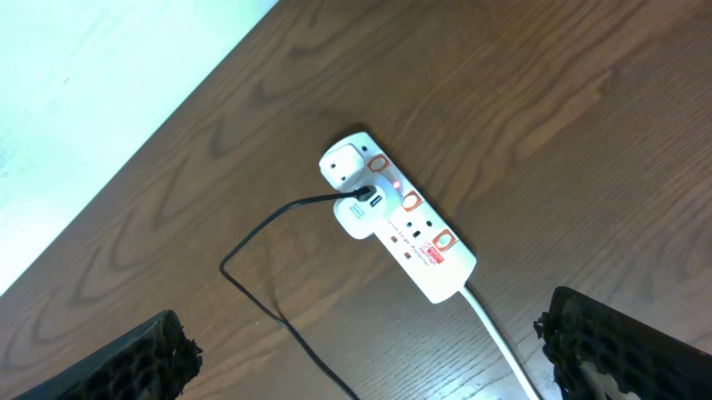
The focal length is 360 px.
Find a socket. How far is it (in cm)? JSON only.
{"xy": [428, 250], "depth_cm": 38.3}
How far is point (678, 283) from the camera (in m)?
0.339
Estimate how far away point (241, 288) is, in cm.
46.9
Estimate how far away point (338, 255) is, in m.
0.435
